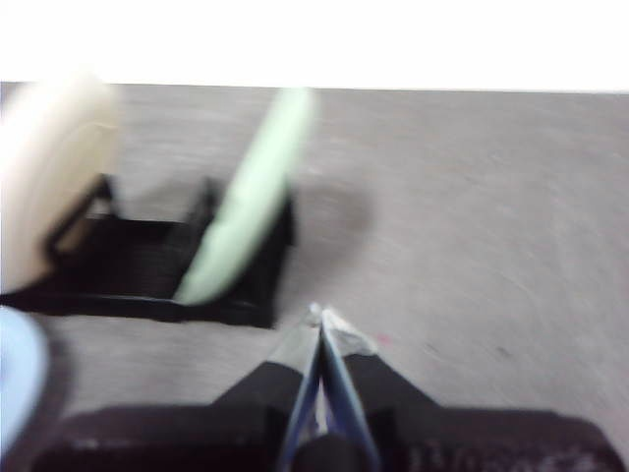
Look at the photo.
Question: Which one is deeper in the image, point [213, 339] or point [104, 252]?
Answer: point [104, 252]

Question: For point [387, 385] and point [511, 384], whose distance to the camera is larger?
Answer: point [511, 384]

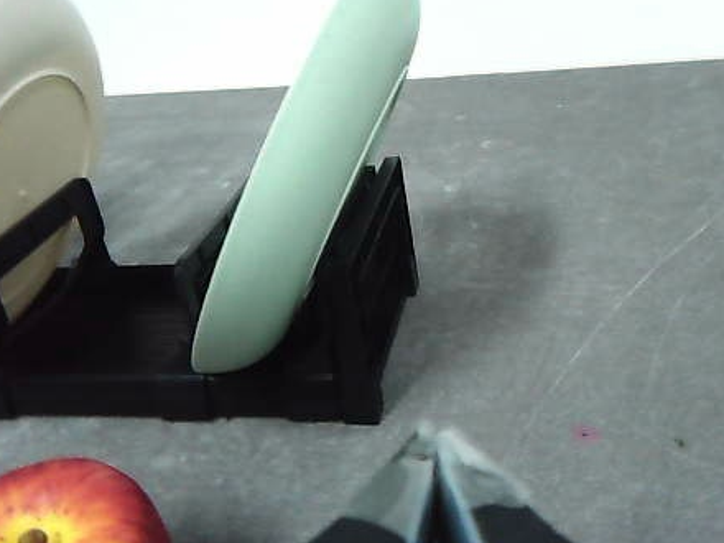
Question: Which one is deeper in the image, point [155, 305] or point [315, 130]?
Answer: point [155, 305]

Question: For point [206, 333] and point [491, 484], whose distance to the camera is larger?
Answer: point [206, 333]

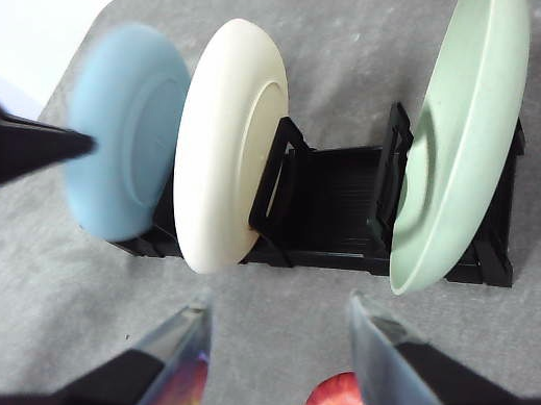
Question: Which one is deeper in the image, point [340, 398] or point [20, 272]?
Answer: point [20, 272]

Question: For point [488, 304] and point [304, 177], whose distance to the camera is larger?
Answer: point [304, 177]

